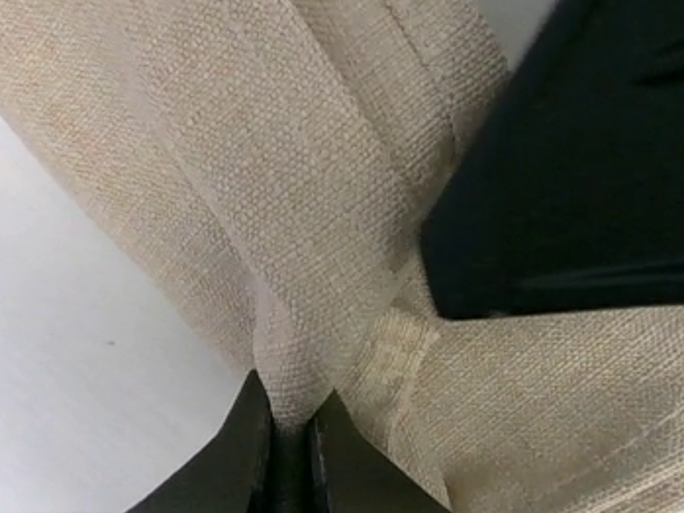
Q: Tell me if the cloth @ (289,418) is beyond 200 mm from the camera.
A: no
Q: At what distance from the camera does pixel (481,216) appear (millimetres)? No need to be exact.
A: 95 mm
Q: Pixel (549,42) vs pixel (279,46): is the first one farther from the camera?
A: no
